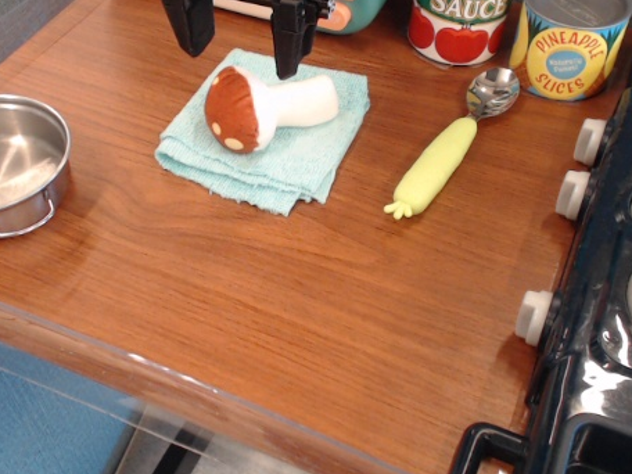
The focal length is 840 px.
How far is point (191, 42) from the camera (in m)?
0.455
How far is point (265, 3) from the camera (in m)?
0.425
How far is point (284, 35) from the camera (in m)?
0.422
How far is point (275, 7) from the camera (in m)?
0.412
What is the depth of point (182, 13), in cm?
43.9
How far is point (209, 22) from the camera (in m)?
0.469
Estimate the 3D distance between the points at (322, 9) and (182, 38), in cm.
8.5
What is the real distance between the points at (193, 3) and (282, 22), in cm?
5.7
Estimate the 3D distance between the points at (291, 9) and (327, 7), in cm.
1.8
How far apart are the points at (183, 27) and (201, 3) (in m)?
0.018
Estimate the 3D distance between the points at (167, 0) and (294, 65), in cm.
7.4
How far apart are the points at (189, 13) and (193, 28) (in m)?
0.011
